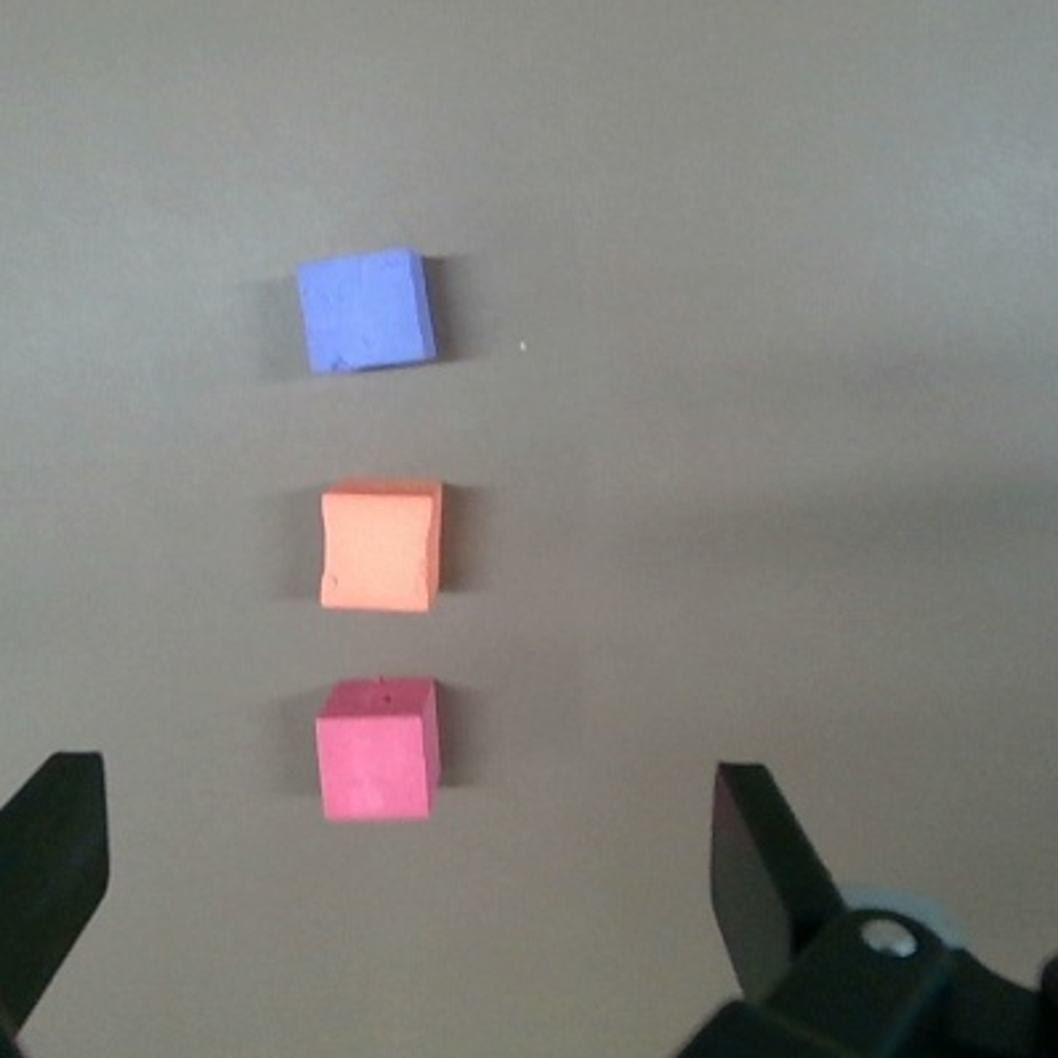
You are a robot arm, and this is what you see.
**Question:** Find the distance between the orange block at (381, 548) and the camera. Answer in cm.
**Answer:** Maybe 56.4 cm.

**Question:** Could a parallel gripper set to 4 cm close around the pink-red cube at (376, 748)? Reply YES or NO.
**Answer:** NO

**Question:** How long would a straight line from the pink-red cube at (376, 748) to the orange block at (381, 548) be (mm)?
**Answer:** I'd say 111 mm.

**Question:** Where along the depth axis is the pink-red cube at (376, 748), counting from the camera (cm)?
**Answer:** Depth: 56.8 cm.

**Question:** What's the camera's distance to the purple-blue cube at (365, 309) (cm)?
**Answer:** Approximately 54.1 cm.

